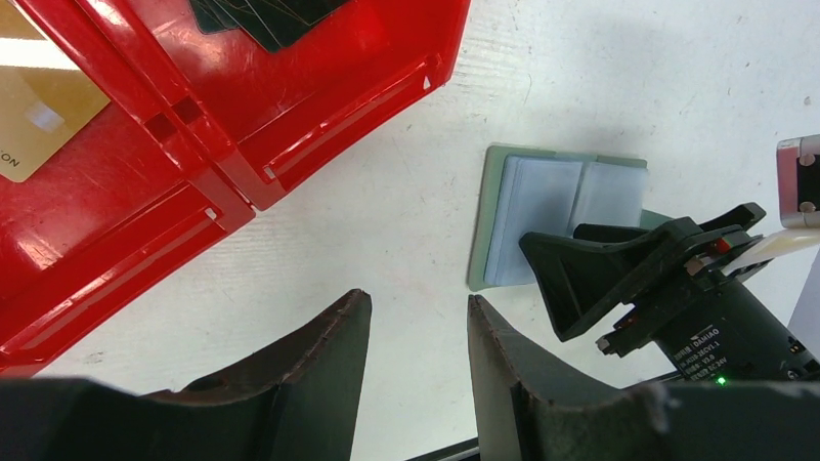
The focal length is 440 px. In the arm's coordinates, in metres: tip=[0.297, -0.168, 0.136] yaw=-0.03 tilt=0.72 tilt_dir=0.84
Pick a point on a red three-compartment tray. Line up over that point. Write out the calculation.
Red three-compartment tray: at (77, 233)
Where the gripper would land: (314, 211)
Error right in the image ≈ -0.110 m
Error up in the image ≈ 0.006 m (measured parallel to the ground, though from here the point appears below the landing spot)
Image right, in the arm's axes = (cos(yaw), sin(yaw)) = (cos(-0.03), sin(-0.03)) = (1.000, -0.030)
Image up, in the arm's axes = (-sin(yaw), cos(yaw)) = (0.030, 1.000)
Move = error right × image right + error up × image up = -0.110 × (1.000, -0.030) + 0.006 × (0.030, 1.000) = (-0.110, 0.009) m
Goal = tip + move = (0.297, -0.168) + (-0.110, 0.009) = (0.187, -0.159) m
Length of the move = √((-0.110)² + 0.009²) = 0.110 m
Lined up before moving (within 0.02 m)? 0.110 ≥ 0.02, so no
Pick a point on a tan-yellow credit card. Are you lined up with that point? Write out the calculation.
Tan-yellow credit card: at (52, 99)
Where the gripper would land: (314, 211)
Error right in the image ≈ -0.104 m
Error up in the image ≈ 0.063 m
Image right, in the arm's axes = (cos(yaw), sin(yaw)) = (cos(-0.03), sin(-0.03)) = (1.000, -0.030)
Image up, in the arm's axes = (-sin(yaw), cos(yaw)) = (0.030, 1.000)
Move = error right × image right + error up × image up = -0.104 × (1.000, -0.030) + 0.063 × (0.030, 1.000) = (-0.102, 0.066) m
Goal = tip + move = (0.297, -0.168) + (-0.102, 0.066) = (0.195, -0.102) m
Length of the move = √((-0.102)² + 0.066²) = 0.121 m
Lined up (within 0.02 m)? 0.121 ≥ 0.02, so no
